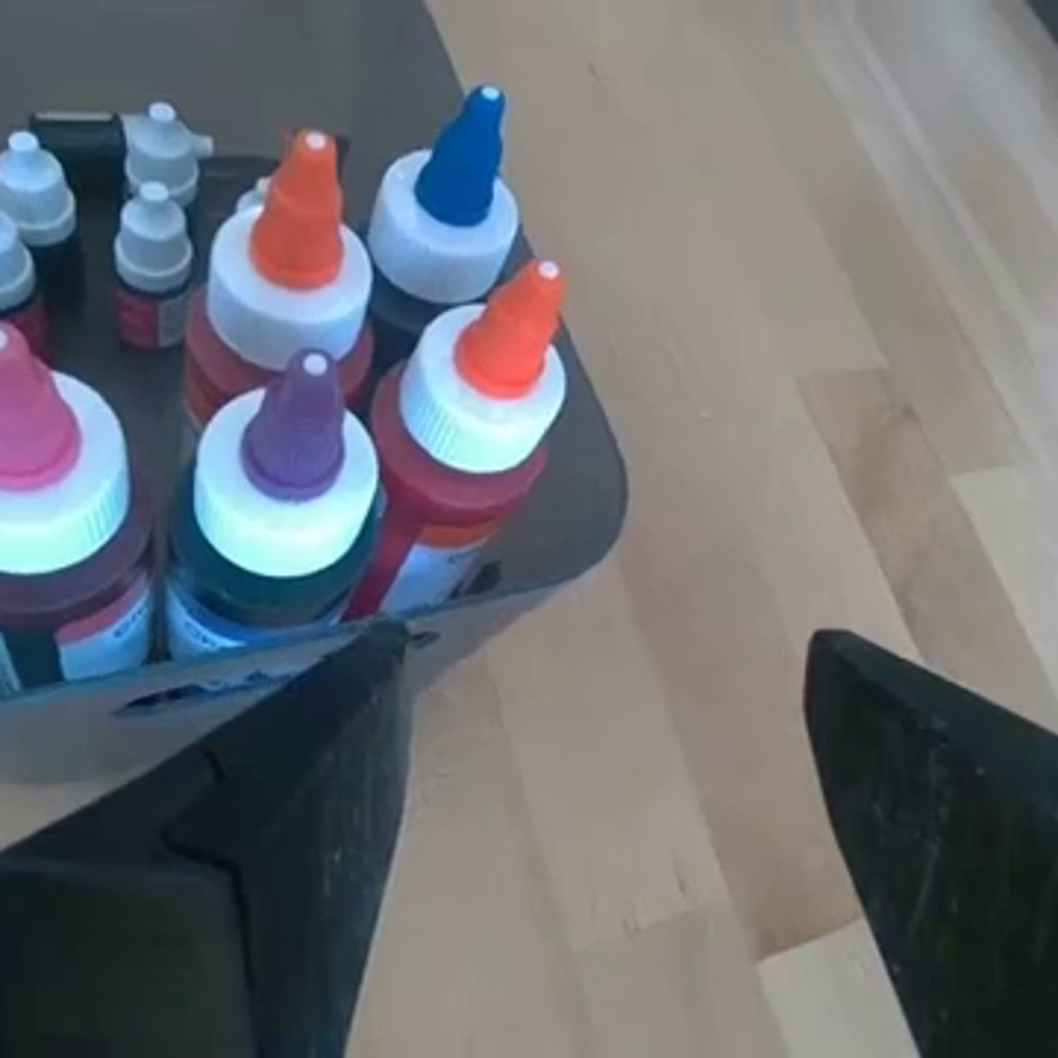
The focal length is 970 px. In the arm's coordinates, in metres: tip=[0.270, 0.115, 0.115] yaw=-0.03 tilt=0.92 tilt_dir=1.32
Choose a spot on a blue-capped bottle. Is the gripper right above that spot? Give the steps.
Blue-capped bottle: at (442, 233)
Going straight down, the gripper lands at: (403, 896)
Offset right in the image ~ -0.018 m, ignoring height (the point only appears right of the landing spot because of the viewpoint)
Offset up in the image ~ 0.100 m
Image right, in the arm's axes = (cos(yaw), sin(yaw)) = (cos(-0.03), sin(-0.03)) = (1.000, -0.030)
Image up, in the arm's axes = (-sin(yaw), cos(yaw)) = (0.030, 1.000)
Move = offset right * image right + offset up * image up = -0.018 * (1.000, -0.030) + 0.100 * (0.030, 1.000) = (-0.015, 0.101) m
New position = tip + move = (0.270, 0.115) + (-0.015, 0.101) = (0.255, 0.216) m
Distance to move = sqrt((-0.015)**2 + 0.101**2) = 0.102 m
Lined up (within 0.02 m)? 0.102 >= 0.02, so no
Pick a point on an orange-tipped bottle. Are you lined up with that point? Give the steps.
Orange-tipped bottle: at (468, 407)
Going straight down, the gripper lands at: (403, 896)
Offset right in the image ~ -0.014 m, ignoring height (the point only appears right of the landing spot because of the viewpoint)
Offset up in the image ~ 0.054 m
Image right, in the arm's axes = (cos(yaw), sin(yaw)) = (cos(-0.03), sin(-0.03)) = (1.000, -0.030)
Image up, in the arm's axes = (-sin(yaw), cos(yaw)) = (0.030, 1.000)
Move = offset right * image right + offset up * image up = -0.014 * (1.000, -0.030) + 0.054 * (0.030, 1.000) = (-0.012, 0.054) m
New position = tip + move = (0.270, 0.115) + (-0.012, 0.054) = (0.258, 0.169) m
Distance to move = sqrt((-0.012)**2 + 0.054**2) = 0.055 m
Lined up (within 0.02 m)? 0.055 >= 0.02, so no
